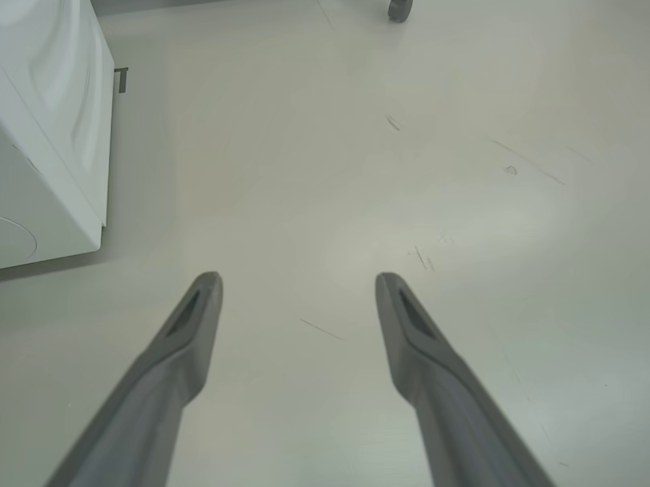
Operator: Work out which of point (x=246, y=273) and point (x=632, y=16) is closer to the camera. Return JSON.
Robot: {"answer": "point (x=246, y=273)"}
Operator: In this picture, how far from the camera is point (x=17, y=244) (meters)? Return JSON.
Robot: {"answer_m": 0.397}
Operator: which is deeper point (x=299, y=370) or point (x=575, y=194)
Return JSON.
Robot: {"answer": "point (x=575, y=194)"}
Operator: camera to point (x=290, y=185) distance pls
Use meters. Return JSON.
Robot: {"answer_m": 0.582}
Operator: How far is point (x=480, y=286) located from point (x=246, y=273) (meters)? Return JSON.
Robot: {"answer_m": 0.287}
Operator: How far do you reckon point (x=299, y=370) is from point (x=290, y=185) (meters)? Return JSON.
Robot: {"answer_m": 0.281}
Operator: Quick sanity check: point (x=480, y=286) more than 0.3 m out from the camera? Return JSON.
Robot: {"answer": true}
